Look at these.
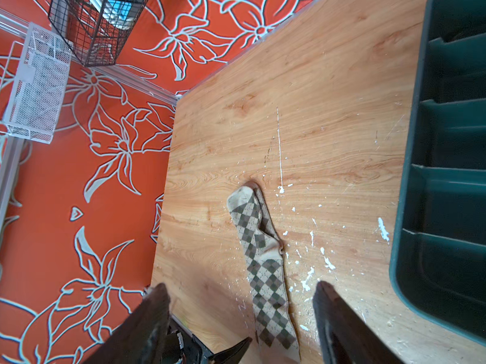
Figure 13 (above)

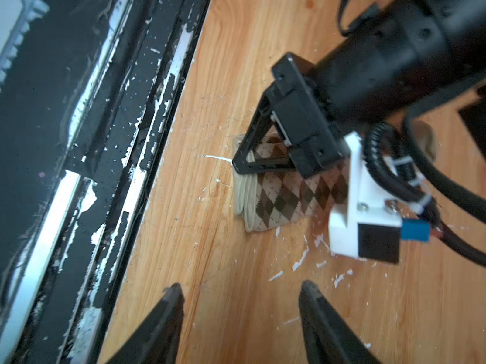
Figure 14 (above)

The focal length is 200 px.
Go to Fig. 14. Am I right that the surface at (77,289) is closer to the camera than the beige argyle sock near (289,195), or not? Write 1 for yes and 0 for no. 1
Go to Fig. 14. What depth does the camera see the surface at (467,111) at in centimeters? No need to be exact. 12 cm
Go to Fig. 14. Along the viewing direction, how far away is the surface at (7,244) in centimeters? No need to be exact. 15 cm
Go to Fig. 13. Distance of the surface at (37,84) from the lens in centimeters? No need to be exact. 51 cm
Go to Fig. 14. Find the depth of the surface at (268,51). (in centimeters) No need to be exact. 23 cm
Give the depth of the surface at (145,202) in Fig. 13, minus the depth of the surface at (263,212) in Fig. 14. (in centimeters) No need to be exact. 59 cm
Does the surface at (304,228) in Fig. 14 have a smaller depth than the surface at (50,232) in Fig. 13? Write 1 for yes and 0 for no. 1
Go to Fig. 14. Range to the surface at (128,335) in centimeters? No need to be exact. 18 cm
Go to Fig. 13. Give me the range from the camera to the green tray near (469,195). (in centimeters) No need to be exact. 22 cm
